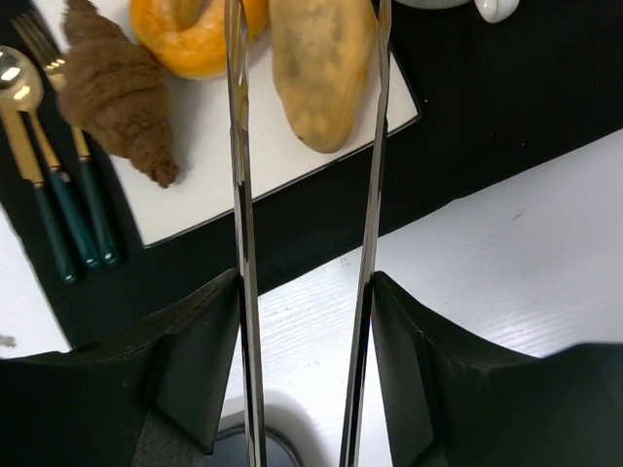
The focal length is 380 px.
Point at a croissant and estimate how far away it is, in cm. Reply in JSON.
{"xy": [113, 96], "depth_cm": 22.2}
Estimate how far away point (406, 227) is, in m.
0.267
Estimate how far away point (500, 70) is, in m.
0.228
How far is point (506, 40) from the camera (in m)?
0.225
